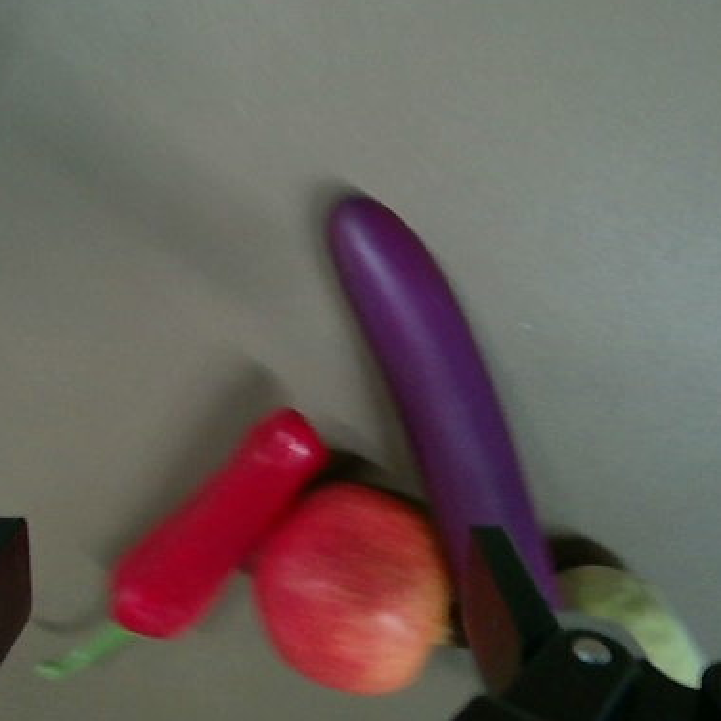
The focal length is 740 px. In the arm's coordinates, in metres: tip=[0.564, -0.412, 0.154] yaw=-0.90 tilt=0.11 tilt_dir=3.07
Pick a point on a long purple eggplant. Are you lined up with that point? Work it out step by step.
Long purple eggplant: pixel (410, 316)
Spot straight below the gripper: (297, 370)
Gap right in the image ≈ 0.044 m
Gap up in the image ≈ 0.033 m
Image right, in the arm's axes = (cos(yaw), sin(yaw)) = (cos(-0.90), sin(-0.90)) = (0.622, -0.783)
Image up, in the arm's axes = (-sin(yaw), cos(yaw)) = (0.783, 0.622)
Move = gap right × image right + gap up × image up = 0.044 × (0.622, -0.783) + 0.033 × (0.783, 0.622) = (0.053, -0.014) m
Goal = tip + move = (0.564, -0.412) + (0.053, -0.014) = (0.617, -0.426) m
Length of the move = √(0.053² + (-0.014)²) = 0.055 m
Lined up (within 0.02 m)? 0.055 ≥ 0.02, so no
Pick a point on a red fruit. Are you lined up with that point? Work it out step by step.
Red fruit: pixel (350, 576)
Spot straight below the gripper: (297, 370)
Gap right in the image ≈ 0.023 m
Gap up in the image ≈ -0.060 m
Image right, in the arm's axes = (cos(yaw), sin(yaw)) = (cos(-0.90), sin(-0.90)) = (0.622, -0.783)
Image up, in the arm's axes = (-sin(yaw), cos(yaw)) = (0.783, 0.622)
Move = gap right × image right + gap up × image up = 0.023 × (0.622, -0.783) + (-0.060) × (0.783, 0.622) = (-0.033, -0.055) m
Goal = tip + move = (0.564, -0.412) + (-0.033, -0.055) = (0.531, -0.467) m
Length of the move = √((-0.033)² + (-0.055)²) = 0.064 m
Lined up (within 0.02 m)? 0.064 ≥ 0.02, so no
